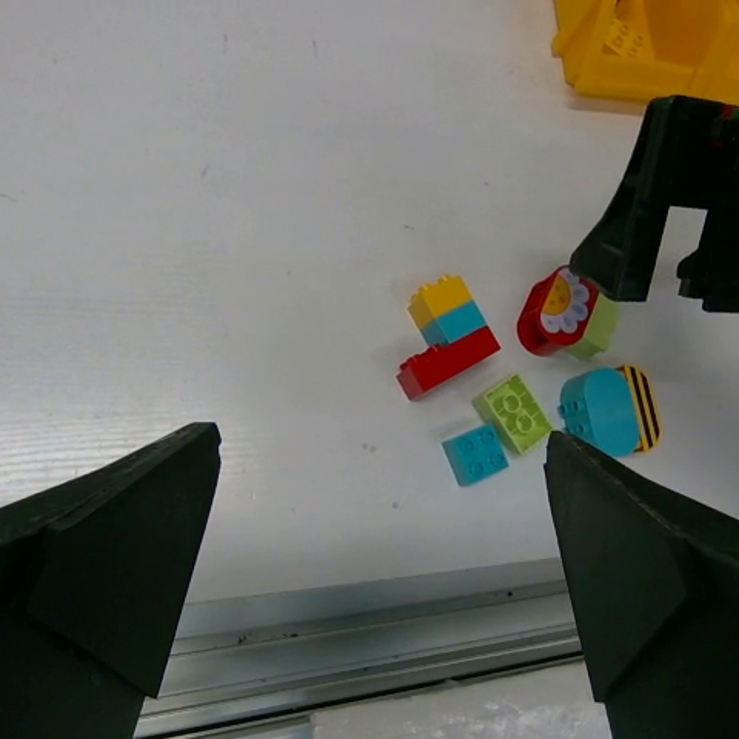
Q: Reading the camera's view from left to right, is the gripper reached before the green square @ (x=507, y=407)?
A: yes
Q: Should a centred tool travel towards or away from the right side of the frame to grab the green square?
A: towards
